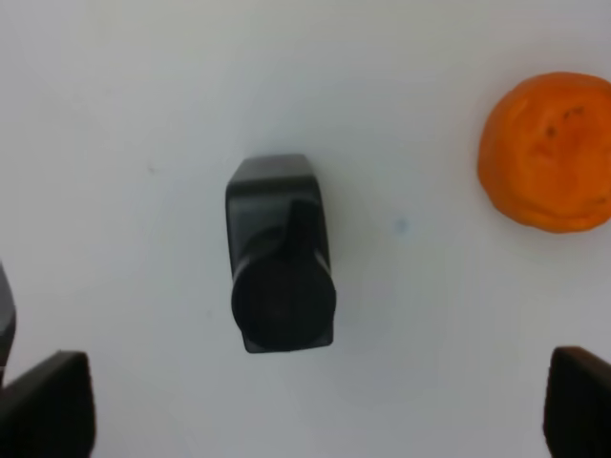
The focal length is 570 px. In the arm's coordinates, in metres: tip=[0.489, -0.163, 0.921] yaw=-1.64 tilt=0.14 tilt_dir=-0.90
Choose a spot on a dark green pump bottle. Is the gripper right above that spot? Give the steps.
Dark green pump bottle: pixel (282, 259)
Going straight down, the gripper lands at: (301, 280)
Gap right in the picture ~ -0.005 m
Gap up in the picture ~ 0.007 m
Picture right, in the arm's axes = (cos(yaw), sin(yaw)) = (cos(-1.64), sin(-1.64)) = (-0.069, -0.998)
Picture up, in the arm's axes = (-sin(yaw), cos(yaw)) = (0.998, -0.069)
Move = gap right * picture right + gap up * picture up = -0.005 * (-0.069, -0.998) + 0.007 * (0.998, -0.069) = (0.007, 0.005) m
New position = tip + move = (0.489, -0.163) + (0.007, 0.005) = (0.496, -0.158) m
Length of the move = sqrt(0.007**2 + 0.005**2) = 0.009 m
Lined up (within 0.02 m)? 0.009 < 0.02, so yes
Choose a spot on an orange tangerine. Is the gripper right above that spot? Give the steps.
Orange tangerine: pixel (546, 152)
Going straight down, the gripper lands at: (301, 280)
Gap right in the picture ~ 0.114 m
Gap up in the picture ~ 0.025 m
Picture right, in the arm's axes = (cos(yaw), sin(yaw)) = (cos(-1.64), sin(-1.64)) = (-0.069, -0.998)
Picture up, in the arm's axes = (-sin(yaw), cos(yaw)) = (0.998, -0.069)
Move = gap right * picture right + gap up * picture up = 0.114 * (-0.069, -0.998) + 0.025 * (0.998, -0.069) = (0.017, -0.115) m
New position = tip + move = (0.489, -0.163) + (0.017, -0.115) = (0.506, -0.278) m
Length of the move = sqrt(0.017**2 + (-0.115)**2) = 0.116 m
Lined up (within 0.02 m)? 0.116 >= 0.02, so no
